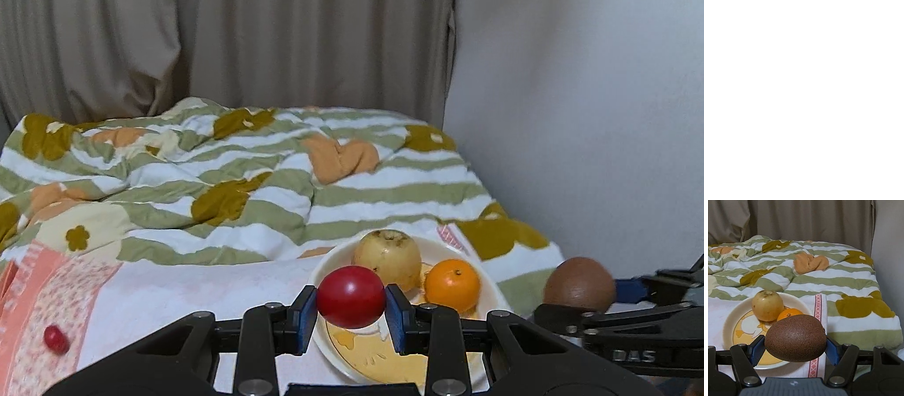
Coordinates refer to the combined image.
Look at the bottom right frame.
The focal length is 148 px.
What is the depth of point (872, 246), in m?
1.07
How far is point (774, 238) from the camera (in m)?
1.36
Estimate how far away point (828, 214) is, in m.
1.10
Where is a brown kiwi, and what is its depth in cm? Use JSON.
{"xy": [795, 338], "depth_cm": 11.6}
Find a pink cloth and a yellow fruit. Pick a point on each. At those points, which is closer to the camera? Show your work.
Pink cloth: pixel (713, 316), depth: about 36.6 cm
Yellow fruit: pixel (768, 305), depth: about 30.4 cm
Comparison: 30.4 < 36.6
Answer: yellow fruit
